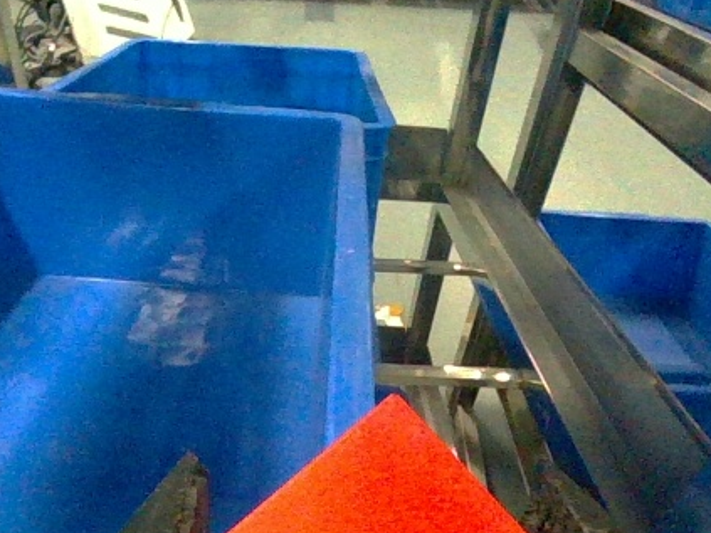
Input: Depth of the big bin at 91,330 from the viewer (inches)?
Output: 21.6 inches
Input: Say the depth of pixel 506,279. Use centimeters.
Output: 77.1 centimeters
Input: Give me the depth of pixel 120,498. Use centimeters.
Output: 40.1 centimeters
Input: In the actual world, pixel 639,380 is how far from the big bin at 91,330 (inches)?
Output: 17.1 inches
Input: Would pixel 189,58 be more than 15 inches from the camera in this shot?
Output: yes
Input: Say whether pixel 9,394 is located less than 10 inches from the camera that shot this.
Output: no
